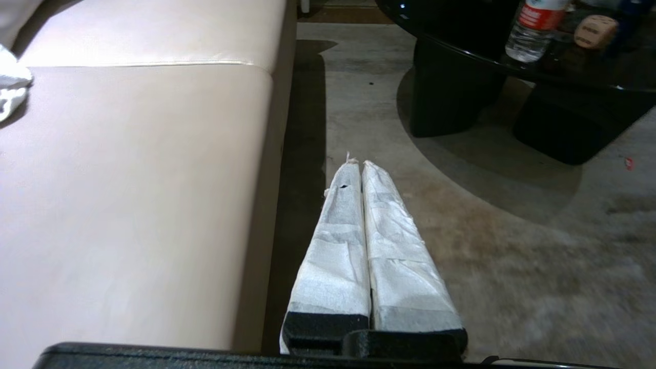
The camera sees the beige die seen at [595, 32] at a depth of 25 inches.
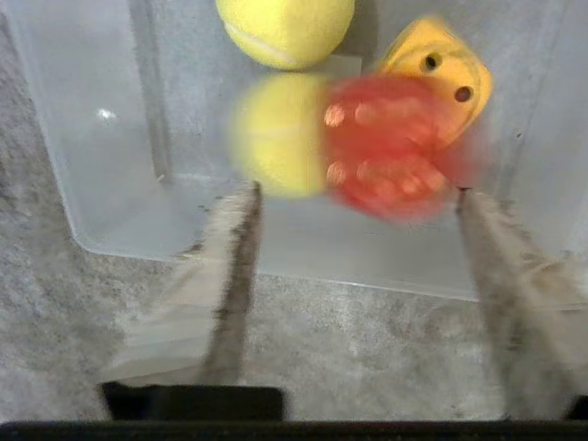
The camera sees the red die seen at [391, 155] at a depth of 7 inches.
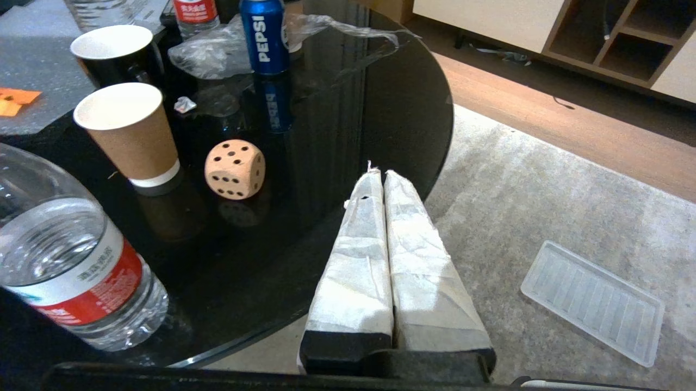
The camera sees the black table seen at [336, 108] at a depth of 20 inches.
